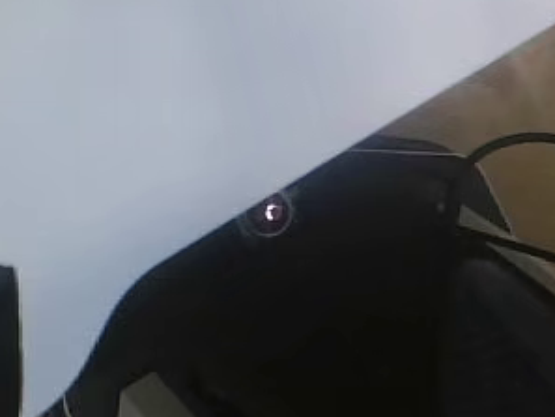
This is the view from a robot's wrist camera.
distance camera the point at (436, 19)
Answer in centimeters. around 38.6 cm
distance camera the point at (219, 124)
Answer in centimeters. around 35.9 cm
distance camera the point at (492, 374)
Answer in centimeters. around 10.8 cm
